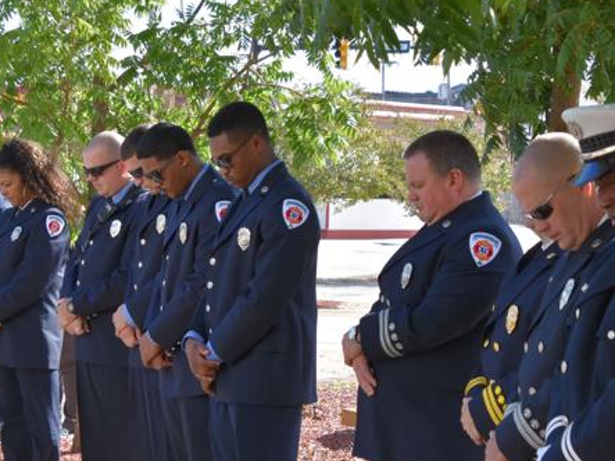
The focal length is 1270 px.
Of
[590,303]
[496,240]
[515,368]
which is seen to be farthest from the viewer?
[496,240]

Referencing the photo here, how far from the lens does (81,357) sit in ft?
23.4

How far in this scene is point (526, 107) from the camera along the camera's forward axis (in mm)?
5549

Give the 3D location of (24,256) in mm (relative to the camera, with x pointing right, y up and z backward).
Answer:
(-1677, -152, -7464)

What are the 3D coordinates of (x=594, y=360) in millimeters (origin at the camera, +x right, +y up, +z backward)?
(761, -344, -3361)

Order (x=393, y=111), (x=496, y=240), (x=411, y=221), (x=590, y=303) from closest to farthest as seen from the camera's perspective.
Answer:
(x=590, y=303) → (x=496, y=240) → (x=393, y=111) → (x=411, y=221)

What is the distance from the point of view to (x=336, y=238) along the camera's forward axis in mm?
54935

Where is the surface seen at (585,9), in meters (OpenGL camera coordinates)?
(1.14, 0.91, -5.22)

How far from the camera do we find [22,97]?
8.83m

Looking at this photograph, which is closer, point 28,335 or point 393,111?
point 28,335

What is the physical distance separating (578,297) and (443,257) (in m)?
1.41

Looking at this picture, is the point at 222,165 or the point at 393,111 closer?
the point at 222,165

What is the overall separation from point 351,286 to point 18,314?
23805 millimetres

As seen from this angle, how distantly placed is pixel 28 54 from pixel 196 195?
259 cm

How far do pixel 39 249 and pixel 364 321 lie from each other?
295cm

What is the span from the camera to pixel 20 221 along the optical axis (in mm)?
7535

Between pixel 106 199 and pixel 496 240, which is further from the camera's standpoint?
pixel 106 199

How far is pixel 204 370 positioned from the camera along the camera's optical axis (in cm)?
554

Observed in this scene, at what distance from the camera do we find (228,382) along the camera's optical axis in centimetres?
551

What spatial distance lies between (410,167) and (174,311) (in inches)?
56.6

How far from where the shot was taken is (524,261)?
4517 millimetres

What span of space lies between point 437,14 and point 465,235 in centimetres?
104

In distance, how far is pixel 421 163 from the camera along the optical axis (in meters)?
5.12
